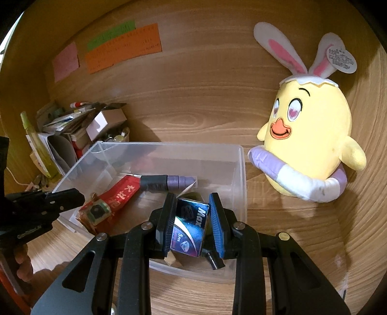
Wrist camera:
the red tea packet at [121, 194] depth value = 9 inches
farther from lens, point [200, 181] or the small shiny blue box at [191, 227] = point [200, 181]
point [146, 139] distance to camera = 14 inches
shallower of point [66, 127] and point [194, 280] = point [194, 280]
